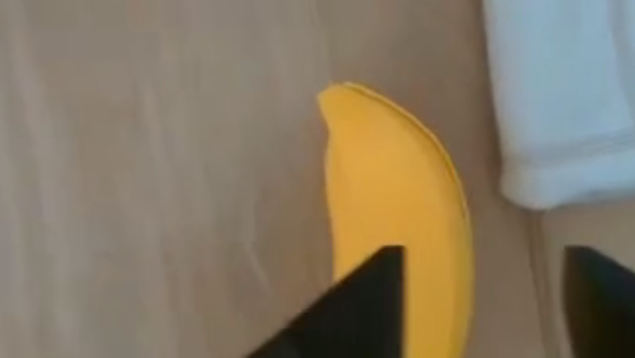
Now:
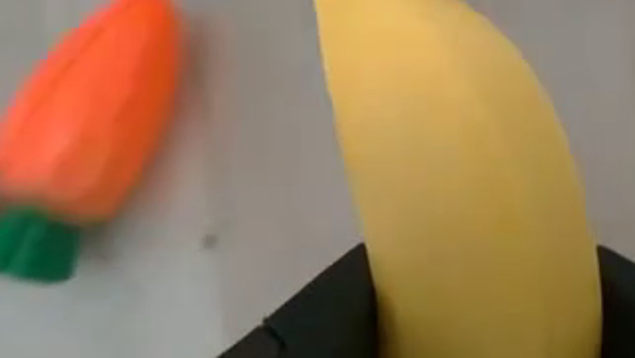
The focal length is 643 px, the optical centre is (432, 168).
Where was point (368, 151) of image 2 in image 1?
moved
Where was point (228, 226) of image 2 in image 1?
out of view
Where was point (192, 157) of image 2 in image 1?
out of view
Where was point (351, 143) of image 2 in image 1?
moved
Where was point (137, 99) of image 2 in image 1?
out of view
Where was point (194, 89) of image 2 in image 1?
out of view
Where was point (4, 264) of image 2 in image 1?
out of view
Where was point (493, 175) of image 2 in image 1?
moved
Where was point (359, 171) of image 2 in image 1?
moved
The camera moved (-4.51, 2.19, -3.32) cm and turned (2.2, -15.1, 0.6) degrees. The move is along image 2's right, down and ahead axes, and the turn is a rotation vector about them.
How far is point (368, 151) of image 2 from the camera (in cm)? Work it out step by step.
Match in image 1: it moved, so can't triangulate
Depth ≈ 8.5 cm
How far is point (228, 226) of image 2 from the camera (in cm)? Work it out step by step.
Match in image 1: out of view, so can't triangulate
Depth ≈ 20.1 cm
